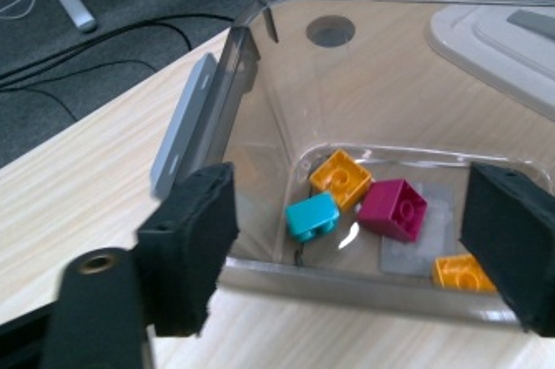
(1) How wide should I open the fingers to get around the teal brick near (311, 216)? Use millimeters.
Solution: Around 24 mm across.
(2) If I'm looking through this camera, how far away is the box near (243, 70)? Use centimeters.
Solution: Roughly 19.1 cm from the viewpoint.
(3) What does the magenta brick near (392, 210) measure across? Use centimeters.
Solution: Roughly 4.4 cm.
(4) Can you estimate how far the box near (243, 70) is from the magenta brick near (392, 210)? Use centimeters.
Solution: Roughly 12.6 cm in a straight line.
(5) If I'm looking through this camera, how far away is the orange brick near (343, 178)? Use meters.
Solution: That's 0.259 m.
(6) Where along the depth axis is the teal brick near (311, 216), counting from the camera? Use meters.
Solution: 0.242 m, roughly.
